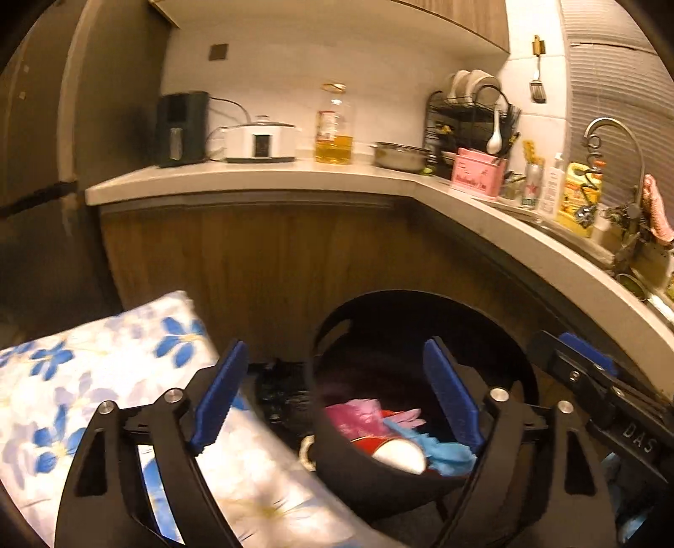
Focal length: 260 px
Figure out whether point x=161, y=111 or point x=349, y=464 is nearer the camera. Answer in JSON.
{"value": "point x=349, y=464"}
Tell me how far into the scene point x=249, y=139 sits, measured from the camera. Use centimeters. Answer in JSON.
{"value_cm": 74.0}
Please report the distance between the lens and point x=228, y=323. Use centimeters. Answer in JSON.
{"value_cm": 79.6}
